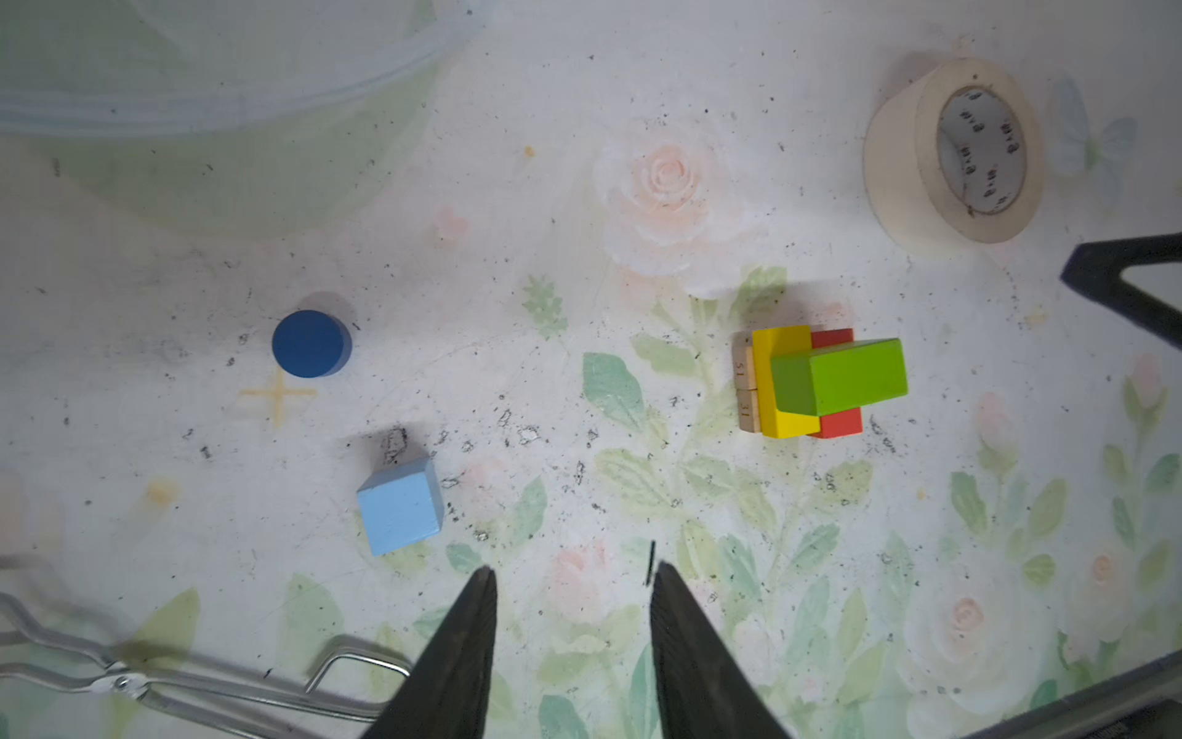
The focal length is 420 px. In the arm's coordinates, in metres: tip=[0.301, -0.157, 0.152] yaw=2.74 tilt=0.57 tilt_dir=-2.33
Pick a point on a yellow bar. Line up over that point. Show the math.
Yellow bar: at (777, 345)
Going straight down, the gripper lands at: (515, 472)
Gap right in the picture ≈ 0.147 m
Gap up in the picture ≈ 0.067 m
Picture right, in the arm's axes = (cos(yaw), sin(yaw)) = (cos(2.74), sin(2.74)) = (-0.920, 0.391)
Picture up, in the arm's axes = (-sin(yaw), cos(yaw)) = (-0.391, -0.920)
Move = gap right × picture right + gap up × picture up = 0.147 × (-0.920, 0.391) + 0.067 × (-0.391, -0.920) = (-0.161, -0.004) m
Goal = tip + move = (0.301, -0.157) + (-0.161, -0.004) = (0.140, -0.161) m
Distance to move = √((-0.161)² + (-0.004)²) = 0.161 m
Already lined up (within 0.02 m)? 0.161 ≥ 0.02, so no
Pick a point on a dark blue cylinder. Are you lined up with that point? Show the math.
Dark blue cylinder: at (311, 343)
Going straight down, the gripper lands at: (515, 472)
Gap right in the picture ≈ -0.098 m
Gap up in the picture ≈ 0.064 m
Picture right, in the arm's axes = (cos(yaw), sin(yaw)) = (cos(2.74), sin(2.74)) = (-0.920, 0.391)
Picture up, in the arm's axes = (-sin(yaw), cos(yaw)) = (-0.391, -0.920)
Move = gap right × picture right + gap up × picture up = -0.098 × (-0.920, 0.391) + 0.064 × (-0.391, -0.920) = (0.065, -0.097) m
Goal = tip + move = (0.301, -0.157) + (0.065, -0.097) = (0.366, -0.254) m
Distance to move = √(0.065² + (-0.097)²) = 0.117 m
Lined up (within 0.02 m)? 0.117 ≥ 0.02, so no
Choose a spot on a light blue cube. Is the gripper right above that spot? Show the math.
Light blue cube: at (401, 505)
Going straight down, the gripper lands at: (515, 472)
Gap right in the picture ≈ -0.055 m
Gap up in the picture ≈ -0.006 m
Picture right, in the arm's axes = (cos(yaw), sin(yaw)) = (cos(2.74), sin(2.74)) = (-0.920, 0.391)
Picture up, in the arm's axes = (-sin(yaw), cos(yaw)) = (-0.391, -0.920)
Move = gap right × picture right + gap up × picture up = -0.055 × (-0.920, 0.391) + (-0.006) × (-0.391, -0.920) = (0.053, -0.016) m
Goal = tip + move = (0.301, -0.157) + (0.053, -0.016) = (0.354, -0.173) m
Distance to move = √(0.053² + (-0.016)²) = 0.055 m
Lined up (within 0.02 m)? 0.055 ≥ 0.02, so no
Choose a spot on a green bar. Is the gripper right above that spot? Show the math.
Green bar: at (838, 377)
Going straight down, the gripper lands at: (515, 472)
Gap right in the picture ≈ 0.159 m
Gap up in the picture ≈ 0.048 m
Picture right, in the arm's axes = (cos(yaw), sin(yaw)) = (cos(2.74), sin(2.74)) = (-0.920, 0.391)
Picture up, in the arm's axes = (-sin(yaw), cos(yaw)) = (-0.391, -0.920)
Move = gap right × picture right + gap up × picture up = 0.159 × (-0.920, 0.391) + 0.048 × (-0.391, -0.920) = (-0.165, 0.018) m
Goal = tip + move = (0.301, -0.157) + (-0.165, 0.018) = (0.136, -0.139) m
Distance to move = √((-0.165)² + 0.018²) = 0.166 m
Lined up (within 0.02 m)? 0.166 ≥ 0.02, so no
